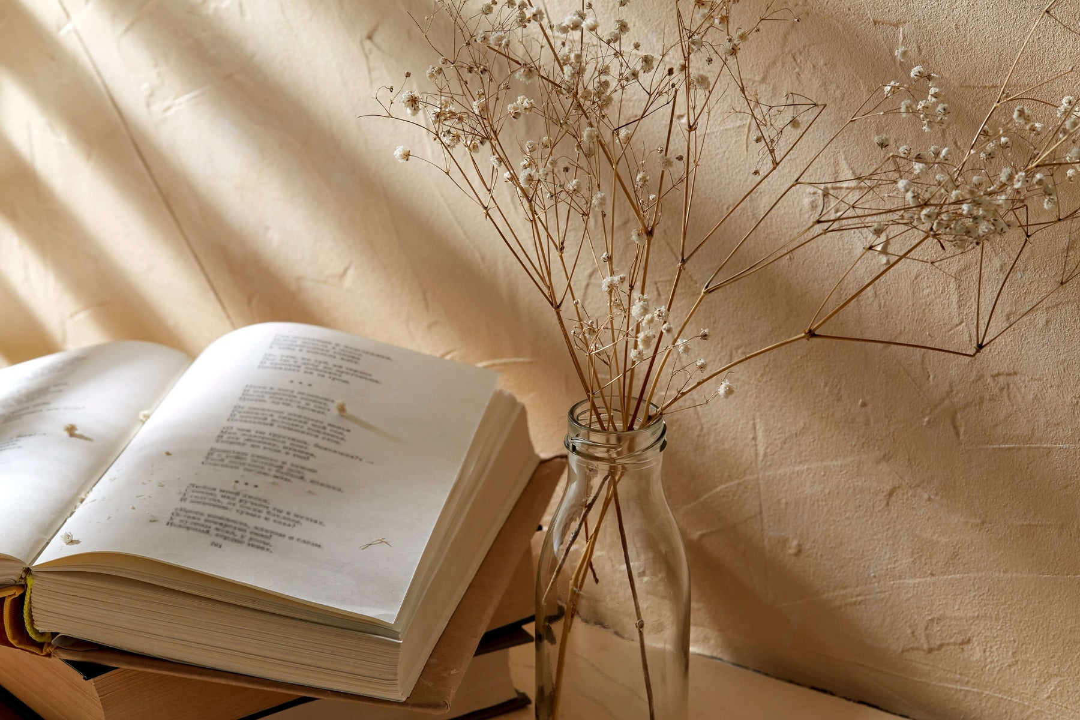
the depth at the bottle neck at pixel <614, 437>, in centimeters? about 36.9 cm
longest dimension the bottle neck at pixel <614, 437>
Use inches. about 1.2 in
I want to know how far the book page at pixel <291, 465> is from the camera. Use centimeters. about 41.2 cm
